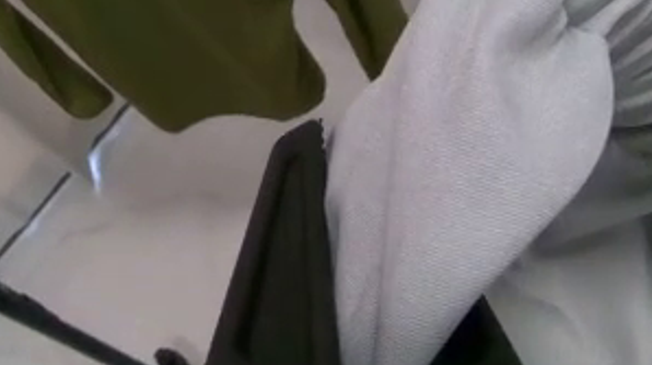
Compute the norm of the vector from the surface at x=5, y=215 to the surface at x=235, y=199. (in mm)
582
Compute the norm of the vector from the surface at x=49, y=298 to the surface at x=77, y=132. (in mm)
405
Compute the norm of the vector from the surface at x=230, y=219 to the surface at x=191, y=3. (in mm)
719
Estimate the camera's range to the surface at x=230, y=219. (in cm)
143.4
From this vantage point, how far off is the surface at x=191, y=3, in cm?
77.0
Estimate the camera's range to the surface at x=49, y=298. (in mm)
1502
